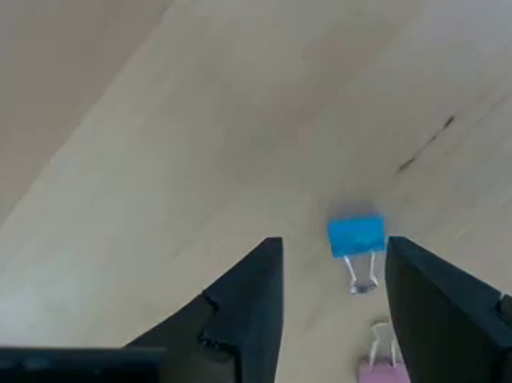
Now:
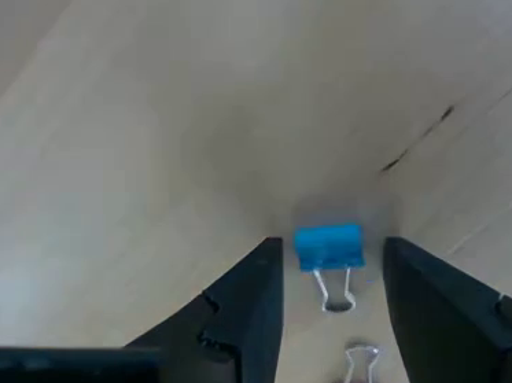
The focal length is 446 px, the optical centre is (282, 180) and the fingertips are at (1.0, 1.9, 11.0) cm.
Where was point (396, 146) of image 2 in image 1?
[407, 151]
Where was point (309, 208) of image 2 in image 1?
[337, 203]
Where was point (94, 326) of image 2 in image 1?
[145, 315]
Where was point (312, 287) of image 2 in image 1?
[342, 271]
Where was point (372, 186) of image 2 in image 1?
[390, 183]
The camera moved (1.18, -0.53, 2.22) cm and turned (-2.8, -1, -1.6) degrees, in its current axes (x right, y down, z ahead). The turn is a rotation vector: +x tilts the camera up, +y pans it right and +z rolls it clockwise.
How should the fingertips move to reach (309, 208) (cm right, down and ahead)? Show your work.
In image 1: (337, 203)
Lens distortion: small
Corrected for the turn = (337, 203) rotated by (2.8, 1, 1.6) degrees = (344, 183)
Parallax in x = 344 - 309 = 35 px
Pixels from centre = 344 - 282 = 62 px
Depth = (focal length * move right - pixels from centre * move ahead) / parallax = (446 * 1.18 - 62 * 2.22) / 35 = (526.28 - 137.64) / 35 = 388.64 / 35 = 11.1 cm
Right of the camera = (x - centre x) * depth / focal length = (309 - 282) * 11.1 / 446 = 0.7 cm
Down from the camera = (y - centre y) * depth / focal length = (208 - 180) * 11.1 / 446 = 0.7 cm
From the fingertips = (right, down, depth) - fingertips = (0.7, 0.7, 11.1) - (1.0, 1.9, 11.0) = (-0.3, -1.2, 0.1) cm
Between the fingers? maybe
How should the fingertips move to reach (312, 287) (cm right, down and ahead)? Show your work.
In image 1: (342, 271)
Lens distortion: small
Corrected for the turn = (342, 271) rotated by (2.8, 1, 1.6) degrees = (347, 250)
Parallax in y = 250 - 287 = -37 px
Pixels from centre = 250 - 180 = 70 px
Depth = (focal length * move down - pixels from centre * move ahead) / parallax = (446 * (-0.53) - 70 * 2.22) / (-37) = (-236.38 - 155.4) / (-37) = -391.78 / (-37) = 10.6 cm
Right of the camera = (x - centre x) * depth / focal length = (312 - 282) * 10.6 / 446 = 0.7 cm
Down from the camera = (y - centre y) * depth / focal length = (287 - 180) * 10.6 / 446 = 2.5 cm
From the fingertips = (right, down, depth) - fingertips = (0.7, 2.5, 10.6) - (1.0, 1.9, 11.0) = (-0.3, 0.6, -0.4) cm
Between the fingers? yes
